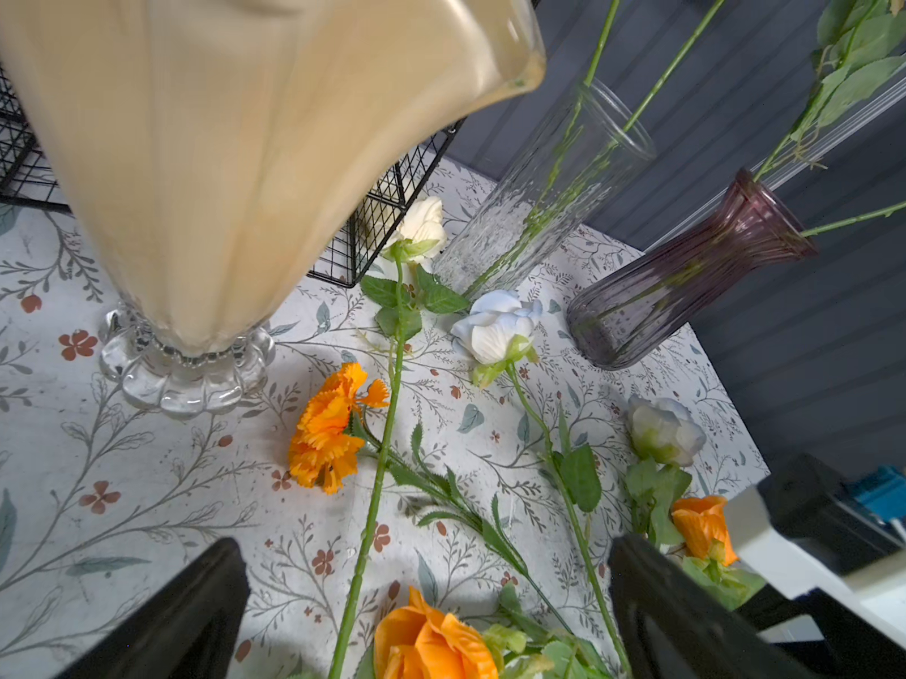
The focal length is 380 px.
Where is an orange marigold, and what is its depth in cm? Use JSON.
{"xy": [324, 448], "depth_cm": 21.1}
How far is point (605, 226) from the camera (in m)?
0.710
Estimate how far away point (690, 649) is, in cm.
6.7
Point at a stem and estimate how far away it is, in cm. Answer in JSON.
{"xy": [400, 352], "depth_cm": 29.6}
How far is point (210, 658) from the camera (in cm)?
8.1
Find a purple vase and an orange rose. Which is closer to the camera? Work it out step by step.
Purple vase: pixel (645, 300), depth ~ 41.5 cm
Orange rose: pixel (426, 647), depth ~ 17.9 cm
Compare the depths: 17.9 < 41.5
Answer: orange rose
